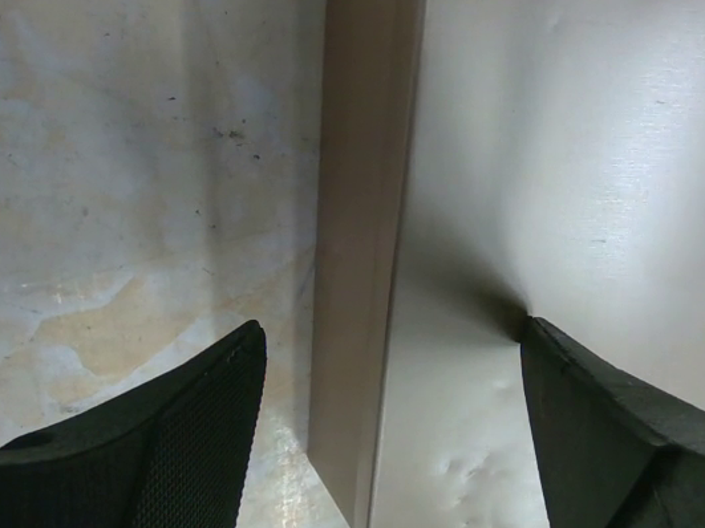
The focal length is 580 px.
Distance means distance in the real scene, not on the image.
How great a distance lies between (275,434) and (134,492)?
0.490 feet

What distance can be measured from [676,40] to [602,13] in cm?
2.5

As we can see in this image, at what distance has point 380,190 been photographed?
0.137 meters

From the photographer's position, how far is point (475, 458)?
167mm

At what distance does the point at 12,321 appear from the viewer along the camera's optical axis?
160 mm

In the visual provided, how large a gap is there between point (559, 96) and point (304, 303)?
0.112m

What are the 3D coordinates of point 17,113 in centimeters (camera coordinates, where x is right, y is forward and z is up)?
(-7.9, 14.0, 3.6)

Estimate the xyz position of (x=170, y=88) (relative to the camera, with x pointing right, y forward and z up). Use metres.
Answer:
(-0.047, 0.153, 0.046)

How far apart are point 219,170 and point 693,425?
135mm

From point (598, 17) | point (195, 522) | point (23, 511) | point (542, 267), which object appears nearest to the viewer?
point (23, 511)

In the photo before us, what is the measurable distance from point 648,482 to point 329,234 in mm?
122

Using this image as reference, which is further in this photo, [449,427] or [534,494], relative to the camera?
[534,494]

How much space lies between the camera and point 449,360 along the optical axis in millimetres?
147

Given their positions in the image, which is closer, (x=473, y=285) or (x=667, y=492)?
(x=667, y=492)

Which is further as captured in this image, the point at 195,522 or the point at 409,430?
the point at 409,430

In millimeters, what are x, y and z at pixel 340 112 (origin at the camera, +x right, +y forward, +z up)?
(-3, 159, 42)

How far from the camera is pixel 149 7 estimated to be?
143mm

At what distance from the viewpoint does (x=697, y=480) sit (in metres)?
0.060

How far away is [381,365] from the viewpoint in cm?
14.6

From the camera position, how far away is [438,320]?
14.1 centimetres

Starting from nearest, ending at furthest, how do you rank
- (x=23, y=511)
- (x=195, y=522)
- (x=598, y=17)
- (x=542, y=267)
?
(x=23, y=511)
(x=195, y=522)
(x=598, y=17)
(x=542, y=267)

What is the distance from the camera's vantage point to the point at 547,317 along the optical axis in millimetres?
150

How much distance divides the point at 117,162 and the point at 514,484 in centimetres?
14.9
